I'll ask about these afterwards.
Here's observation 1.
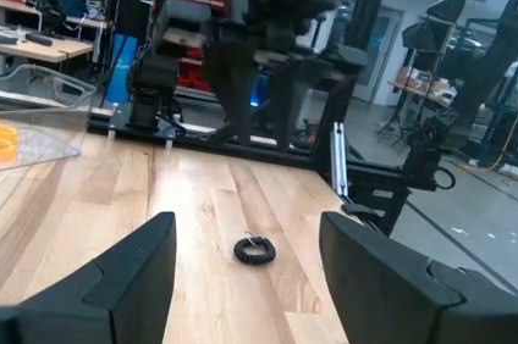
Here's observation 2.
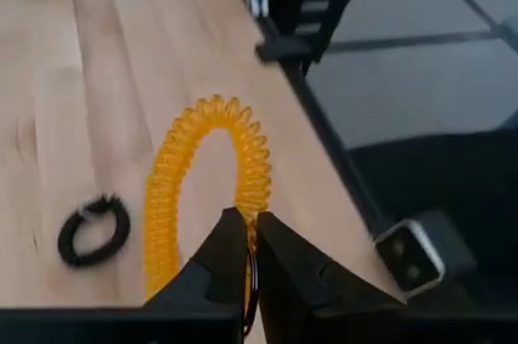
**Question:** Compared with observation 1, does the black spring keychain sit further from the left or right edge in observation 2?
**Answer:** right

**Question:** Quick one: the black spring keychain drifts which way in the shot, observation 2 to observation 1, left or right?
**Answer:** right

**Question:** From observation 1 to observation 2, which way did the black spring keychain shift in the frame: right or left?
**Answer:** left

